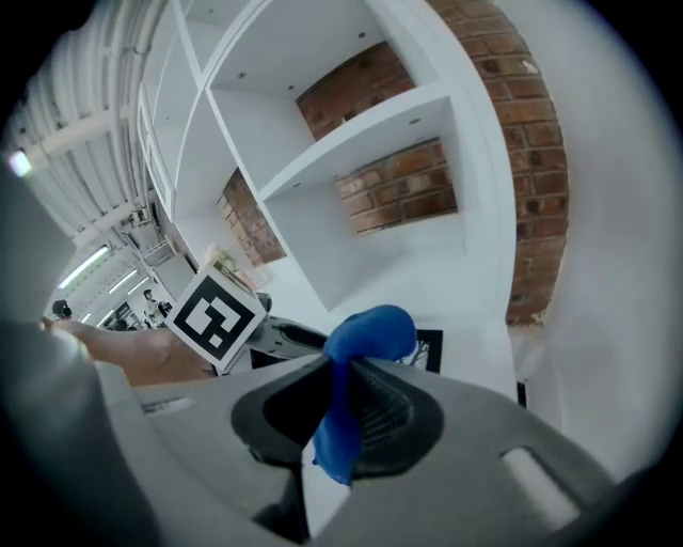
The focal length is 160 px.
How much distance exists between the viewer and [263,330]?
15.5 centimetres

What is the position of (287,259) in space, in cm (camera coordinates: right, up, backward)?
(-23.5, 5.9, -66.4)

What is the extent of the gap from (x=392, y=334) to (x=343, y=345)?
4.0 centimetres

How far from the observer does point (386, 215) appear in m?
0.460

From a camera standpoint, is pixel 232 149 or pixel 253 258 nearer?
pixel 232 149

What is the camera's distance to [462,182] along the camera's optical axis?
0.172 m

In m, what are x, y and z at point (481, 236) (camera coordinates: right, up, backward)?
(0.160, 0.042, -0.150)

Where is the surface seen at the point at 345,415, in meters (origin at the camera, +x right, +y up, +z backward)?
(0.002, -0.103, -0.095)

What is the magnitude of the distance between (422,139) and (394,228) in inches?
8.22

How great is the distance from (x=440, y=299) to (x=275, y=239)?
765 mm

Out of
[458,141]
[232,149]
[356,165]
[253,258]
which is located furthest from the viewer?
[253,258]

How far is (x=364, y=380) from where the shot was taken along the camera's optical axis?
0.278ft

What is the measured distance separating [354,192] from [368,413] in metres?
0.508

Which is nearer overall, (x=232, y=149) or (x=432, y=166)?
(x=232, y=149)

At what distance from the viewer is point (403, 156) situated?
0.345 m

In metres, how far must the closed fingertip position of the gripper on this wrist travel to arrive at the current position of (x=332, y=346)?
0.002

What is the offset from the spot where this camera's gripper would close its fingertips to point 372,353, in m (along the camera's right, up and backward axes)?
(0.029, -0.005, -0.001)

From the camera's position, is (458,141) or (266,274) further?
(266,274)

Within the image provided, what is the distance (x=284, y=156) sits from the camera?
0.825ft

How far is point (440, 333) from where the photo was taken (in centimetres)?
17.3

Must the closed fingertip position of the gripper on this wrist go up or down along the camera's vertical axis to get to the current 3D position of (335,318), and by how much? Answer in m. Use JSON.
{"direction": "down", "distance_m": 0.032}

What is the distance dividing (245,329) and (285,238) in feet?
0.557

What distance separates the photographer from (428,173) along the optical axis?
1.124 feet

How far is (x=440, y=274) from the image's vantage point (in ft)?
0.875

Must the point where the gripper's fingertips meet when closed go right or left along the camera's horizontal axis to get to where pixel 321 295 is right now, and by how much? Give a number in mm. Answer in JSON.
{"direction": "left", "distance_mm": 33}

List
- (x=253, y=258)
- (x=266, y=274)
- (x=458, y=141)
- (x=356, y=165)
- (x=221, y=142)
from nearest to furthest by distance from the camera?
1. (x=458, y=141)
2. (x=356, y=165)
3. (x=221, y=142)
4. (x=266, y=274)
5. (x=253, y=258)

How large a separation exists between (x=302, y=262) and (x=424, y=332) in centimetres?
21.6
